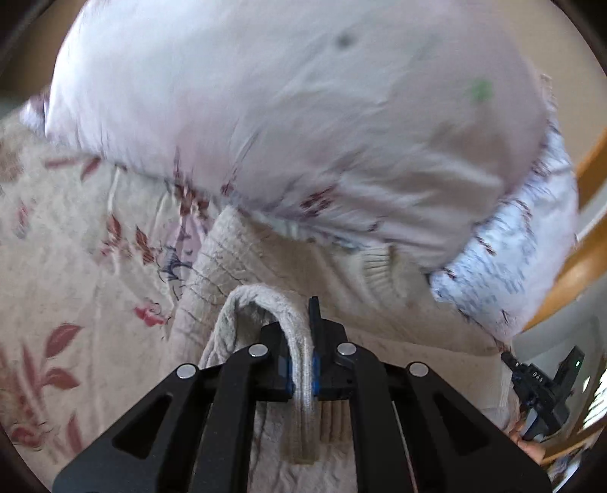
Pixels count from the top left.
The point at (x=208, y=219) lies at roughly 168 millimeters from the camera.
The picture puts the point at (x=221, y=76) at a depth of 92 millimeters.
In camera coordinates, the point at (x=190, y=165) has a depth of 135 millimeters.
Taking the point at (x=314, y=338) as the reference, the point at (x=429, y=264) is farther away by 154 millimeters.
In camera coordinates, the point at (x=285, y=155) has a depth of 130 millimeters.
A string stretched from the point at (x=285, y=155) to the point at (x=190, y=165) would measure 64 millimeters.
